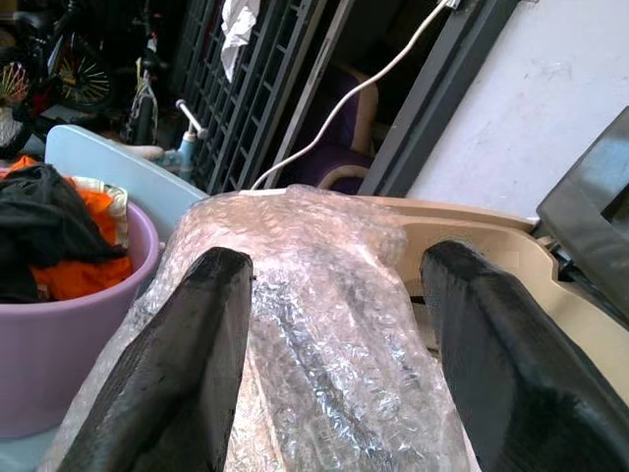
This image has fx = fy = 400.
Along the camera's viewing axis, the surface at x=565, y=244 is forty-four centimetres out.
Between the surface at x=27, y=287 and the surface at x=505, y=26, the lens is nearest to the surface at x=27, y=287.
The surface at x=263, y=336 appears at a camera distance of nineteen centimetres.
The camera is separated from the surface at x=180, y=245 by thirty centimetres.
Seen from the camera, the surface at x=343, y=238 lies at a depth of twenty-six centimetres.
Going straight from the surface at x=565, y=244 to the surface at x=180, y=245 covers forty centimetres.
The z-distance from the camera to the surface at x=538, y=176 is sixty-seven centimetres.
